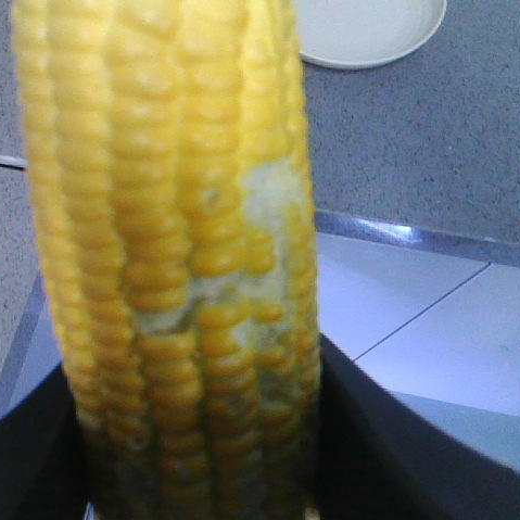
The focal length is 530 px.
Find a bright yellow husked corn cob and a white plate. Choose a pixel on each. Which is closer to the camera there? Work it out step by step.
Bright yellow husked corn cob: at (166, 151), depth ≈ 7.3 cm
White plate: at (343, 33), depth ≈ 52.3 cm
Compare the depths: 7.3 < 52.3
Closer: bright yellow husked corn cob
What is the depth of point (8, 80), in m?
0.50
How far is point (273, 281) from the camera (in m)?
0.08
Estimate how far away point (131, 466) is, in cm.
8.9
